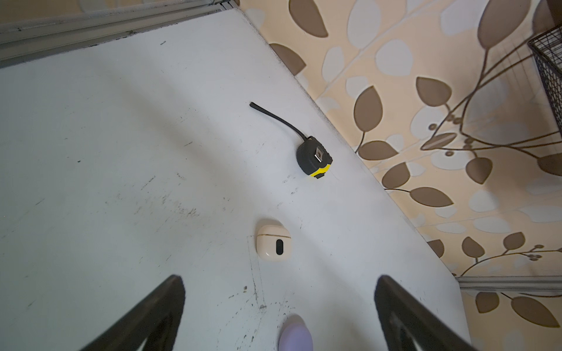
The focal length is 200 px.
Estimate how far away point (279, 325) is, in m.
0.25
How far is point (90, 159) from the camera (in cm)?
19.1
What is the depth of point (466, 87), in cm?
40.9
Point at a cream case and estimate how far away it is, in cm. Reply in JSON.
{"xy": [273, 242], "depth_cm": 26.7}
